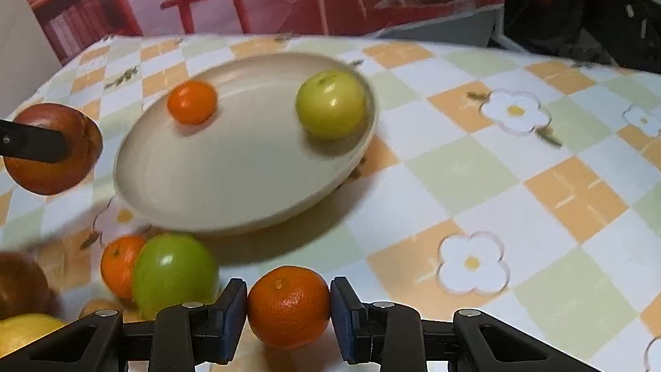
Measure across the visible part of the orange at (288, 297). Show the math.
Actual span ~ 3.1 cm
Opposite edges: (288, 266), (288, 349)
Span in pixels = 349 - 266 = 83 px
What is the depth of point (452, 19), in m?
1.002
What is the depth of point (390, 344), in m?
0.079
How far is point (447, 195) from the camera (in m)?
0.223
